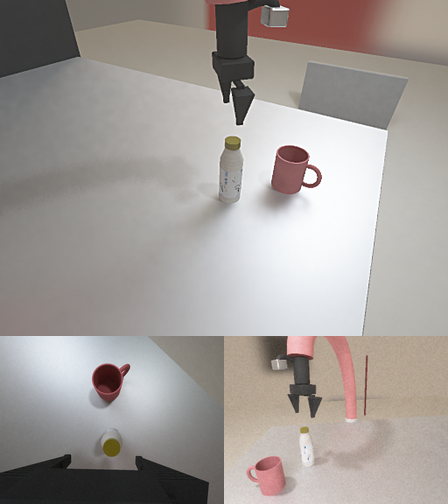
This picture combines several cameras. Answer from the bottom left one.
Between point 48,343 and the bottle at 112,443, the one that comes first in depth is the bottle at 112,443.
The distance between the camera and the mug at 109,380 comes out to 0.322 m.
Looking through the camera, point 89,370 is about 0.326 m away.
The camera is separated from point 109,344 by 0.325 m.
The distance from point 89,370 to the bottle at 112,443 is 0.242 m.
